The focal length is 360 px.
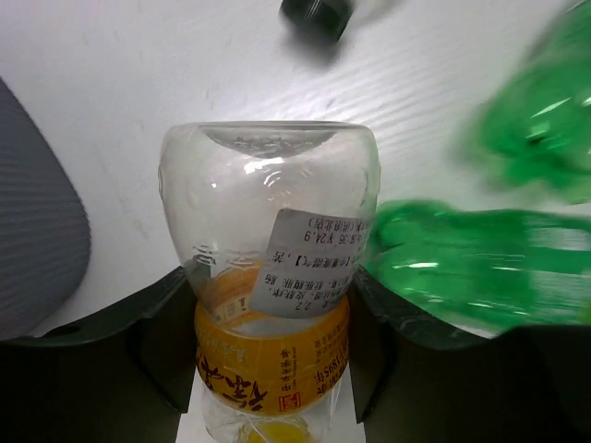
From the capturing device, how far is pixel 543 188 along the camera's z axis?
206mm

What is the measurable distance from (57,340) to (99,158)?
0.610 feet

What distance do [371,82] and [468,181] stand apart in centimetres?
8.0

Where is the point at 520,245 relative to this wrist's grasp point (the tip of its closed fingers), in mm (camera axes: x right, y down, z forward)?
(107, -8, 8)

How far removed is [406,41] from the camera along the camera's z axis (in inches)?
8.03

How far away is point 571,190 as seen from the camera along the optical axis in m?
0.16

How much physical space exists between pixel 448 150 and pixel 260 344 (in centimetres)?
16.7

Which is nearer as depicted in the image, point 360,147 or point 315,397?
point 315,397

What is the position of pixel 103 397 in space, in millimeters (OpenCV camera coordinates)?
(-34, 32, 66)

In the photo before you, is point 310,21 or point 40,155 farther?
point 40,155

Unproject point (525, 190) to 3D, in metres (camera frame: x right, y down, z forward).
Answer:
(0.136, -0.020, 0.206)

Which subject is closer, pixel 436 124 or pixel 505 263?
pixel 505 263

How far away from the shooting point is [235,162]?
0.369 ft

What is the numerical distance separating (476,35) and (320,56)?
0.286 feet

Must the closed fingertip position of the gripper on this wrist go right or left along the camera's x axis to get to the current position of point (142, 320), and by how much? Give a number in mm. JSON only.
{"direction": "left", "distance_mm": 28}

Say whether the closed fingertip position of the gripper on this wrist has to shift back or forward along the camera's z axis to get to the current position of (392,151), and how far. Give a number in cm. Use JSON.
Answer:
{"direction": "forward", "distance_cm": 6.0}

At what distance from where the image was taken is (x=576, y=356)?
0.03m

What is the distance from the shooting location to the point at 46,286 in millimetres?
186

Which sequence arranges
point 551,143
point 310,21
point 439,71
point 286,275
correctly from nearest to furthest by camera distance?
point 286,275 < point 551,143 < point 310,21 < point 439,71

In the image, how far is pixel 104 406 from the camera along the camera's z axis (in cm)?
6.7

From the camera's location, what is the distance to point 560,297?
0.15m

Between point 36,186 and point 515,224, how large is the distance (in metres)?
0.24

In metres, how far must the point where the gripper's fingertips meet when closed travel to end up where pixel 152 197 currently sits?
0.11

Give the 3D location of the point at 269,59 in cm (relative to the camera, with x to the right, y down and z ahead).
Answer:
(-1.1, -9.6, 21.0)

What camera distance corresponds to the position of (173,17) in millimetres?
212

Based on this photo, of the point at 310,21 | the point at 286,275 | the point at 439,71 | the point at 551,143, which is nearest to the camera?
the point at 286,275

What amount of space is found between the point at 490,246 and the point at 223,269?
12.1 centimetres
